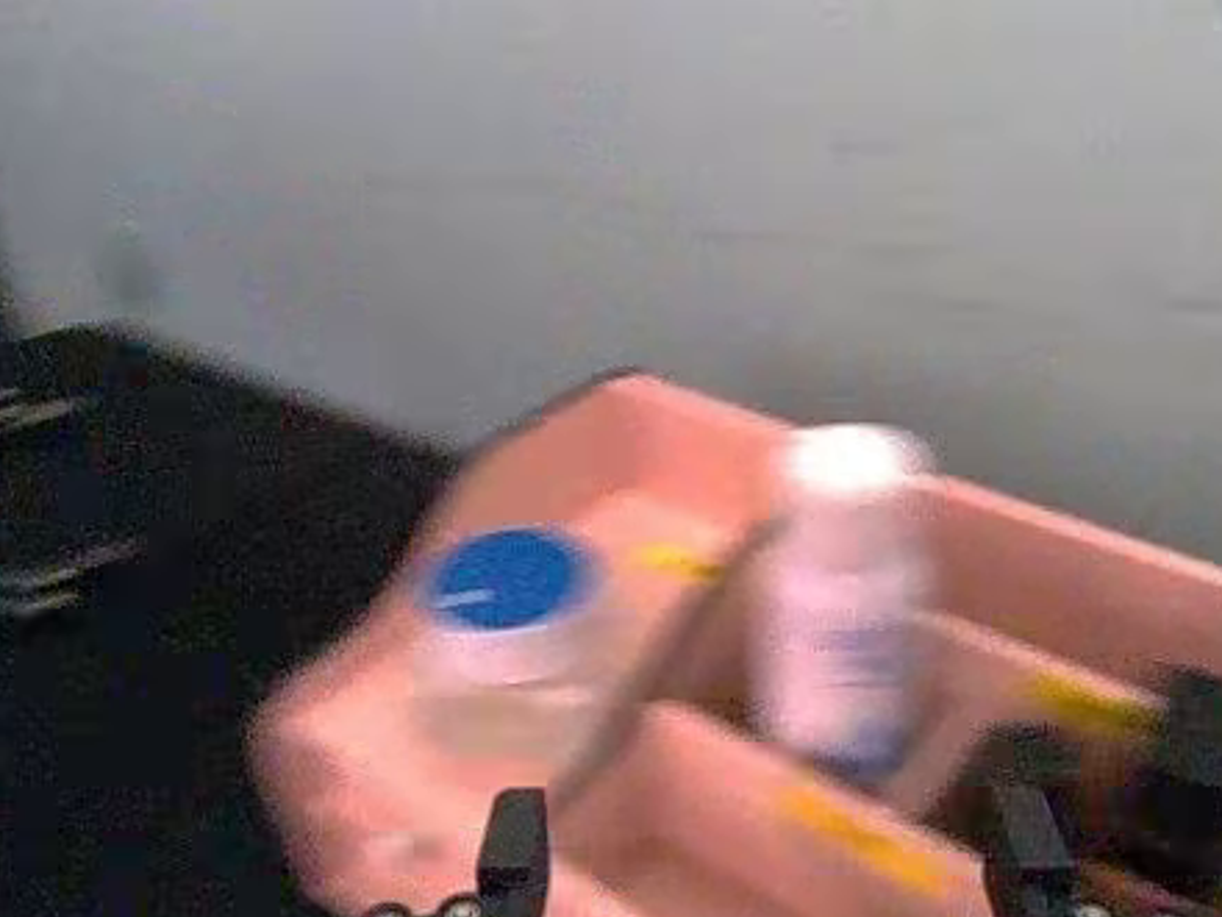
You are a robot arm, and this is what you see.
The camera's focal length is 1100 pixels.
To fit around the bottle at column 845, row 584, the fingers should spread 1.7 in.
The actual length of the bottle at column 845, row 584 is close to 4.0 in.
